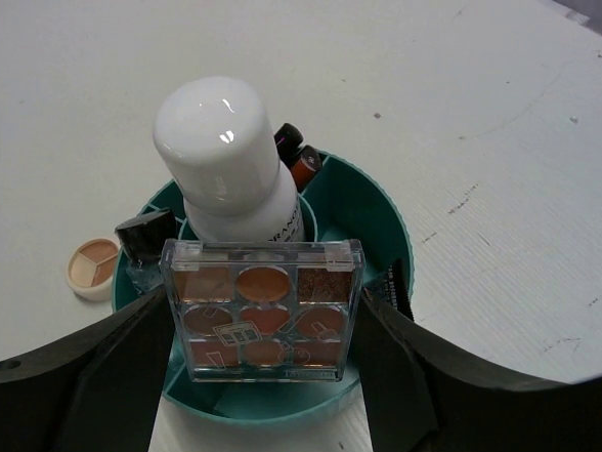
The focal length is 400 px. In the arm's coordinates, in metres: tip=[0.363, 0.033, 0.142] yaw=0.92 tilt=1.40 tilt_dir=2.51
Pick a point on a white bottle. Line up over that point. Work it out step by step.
White bottle: pixel (222, 154)
Going straight down, the gripper lands at: (264, 296)
Error right in the picture ≈ -0.004 m
Error up in the picture ≈ 0.022 m
Picture right, in the arm's axes = (cos(yaw), sin(yaw)) = (cos(0.92), sin(0.92)) = (0.606, 0.796)
Picture up, in the arm's axes = (-sin(yaw), cos(yaw)) = (-0.796, 0.606)
Move = error right * picture right + error up * picture up = -0.004 * (0.606, 0.796) + 0.022 * (-0.796, 0.606) = (-0.020, 0.010) m
Target = tip + move = (0.363, 0.033) + (-0.020, 0.010) = (0.343, 0.043) m
Length of the move = sqrt((-0.020)^2 + 0.010^2) = 0.022 m
Lined up to begin with (within 0.02 m)? 0.022 >= 0.02, so no
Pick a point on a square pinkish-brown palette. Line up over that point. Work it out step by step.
Square pinkish-brown palette: pixel (261, 333)
Going straight down, the gripper lands at: (264, 296)
Error right in the picture ≈ -0.001 m
Error up in the picture ≈ -0.012 m
Picture right, in the arm's axes = (cos(yaw), sin(yaw)) = (cos(0.92), sin(0.92)) = (0.606, 0.796)
Picture up, in the arm's axes = (-sin(yaw), cos(yaw)) = (-0.796, 0.606)
Move = error right * picture right + error up * picture up = -0.001 * (0.606, 0.796) + (-0.012) * (-0.796, 0.606) = (0.009, -0.008) m
Target = tip + move = (0.363, 0.033) + (0.009, -0.008) = (0.372, 0.025) m
Length of the move = sqrt(0.009^2 + (-0.008)^2) = 0.012 m
Lined up to begin with (within 0.02 m)? 0.012 < 0.02, so yes
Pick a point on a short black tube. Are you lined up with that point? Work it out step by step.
Short black tube: pixel (144, 242)
Going straight down, the gripper lands at: (264, 296)
Error right in the picture ≈ -0.063 m
Error up in the picture ≈ 0.041 m
Picture right, in the arm's axes = (cos(yaw), sin(yaw)) = (cos(0.92), sin(0.92)) = (0.606, 0.796)
Picture up, in the arm's axes = (-sin(yaw), cos(yaw)) = (-0.796, 0.606)
Move = error right * picture right + error up * picture up = -0.063 * (0.606, 0.796) + 0.041 * (-0.796, 0.606) = (-0.071, -0.025) m
Target = tip + move = (0.363, 0.033) + (-0.071, -0.025) = (0.292, 0.008) m
Length of the move = sqrt((-0.071)^2 + (-0.025)^2) = 0.075 m
Lined up (within 0.02 m)? 0.075 >= 0.02, so no
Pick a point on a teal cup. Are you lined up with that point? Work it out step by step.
Teal cup: pixel (389, 241)
Going straight down, the gripper lands at: (264, 296)
Error right in the picture ≈ 0.059 m
Error up in the picture ≈ 0.054 m
Picture right, in the arm's axes = (cos(yaw), sin(yaw)) = (cos(0.92), sin(0.92)) = (0.606, 0.796)
Picture up, in the arm's axes = (-sin(yaw), cos(yaw)) = (-0.796, 0.606)
Move = error right * picture right + error up * picture up = 0.059 * (0.606, 0.796) + 0.054 * (-0.796, 0.606) = (-0.007, 0.080) m
Target = tip + move = (0.363, 0.033) + (-0.007, 0.080) = (0.356, 0.113) m
Length of the move = sqrt((-0.007)^2 + 0.080^2) = 0.080 m
Lined up (within 0.02 m)? 0.080 >= 0.02, so no
